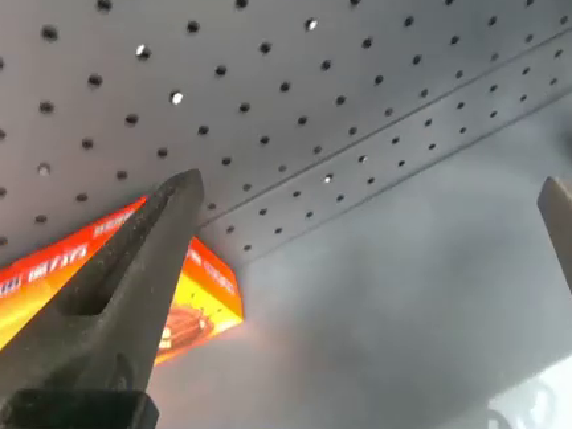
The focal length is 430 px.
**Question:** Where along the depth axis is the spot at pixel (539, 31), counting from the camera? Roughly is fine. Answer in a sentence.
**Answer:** The range from the camera to the spot at pixel (539, 31) is 25 cm.

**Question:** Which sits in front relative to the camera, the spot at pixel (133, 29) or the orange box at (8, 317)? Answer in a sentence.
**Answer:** Out of the spot at pixel (133, 29) and the orange box at (8, 317), closest to the camera is the spot at pixel (133, 29).

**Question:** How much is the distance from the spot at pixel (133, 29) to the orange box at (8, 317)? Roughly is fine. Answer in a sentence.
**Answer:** The vector from the spot at pixel (133, 29) to the orange box at (8, 317) has a length of 15 cm.

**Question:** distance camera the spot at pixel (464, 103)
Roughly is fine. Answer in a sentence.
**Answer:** The camera sees the spot at pixel (464, 103) at a depth of 27 cm.

